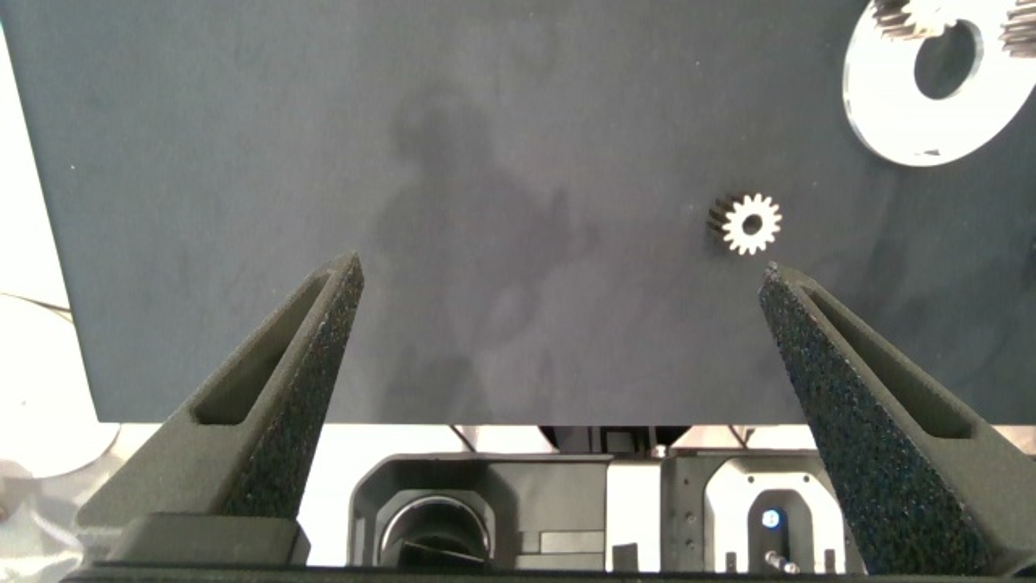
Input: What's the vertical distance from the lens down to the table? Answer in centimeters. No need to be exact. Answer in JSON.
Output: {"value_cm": 36}
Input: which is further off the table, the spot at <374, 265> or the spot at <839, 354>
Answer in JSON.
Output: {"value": "spot at <839, 354>"}
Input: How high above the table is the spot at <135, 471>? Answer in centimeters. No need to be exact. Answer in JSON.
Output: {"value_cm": 30}
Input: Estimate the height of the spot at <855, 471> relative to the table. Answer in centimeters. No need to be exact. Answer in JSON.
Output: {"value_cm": 29}
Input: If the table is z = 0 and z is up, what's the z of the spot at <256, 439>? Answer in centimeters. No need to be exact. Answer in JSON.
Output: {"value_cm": 29}
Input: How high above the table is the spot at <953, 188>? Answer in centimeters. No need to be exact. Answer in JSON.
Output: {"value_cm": 0}
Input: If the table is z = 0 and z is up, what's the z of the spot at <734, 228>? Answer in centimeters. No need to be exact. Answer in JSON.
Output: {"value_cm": 2}
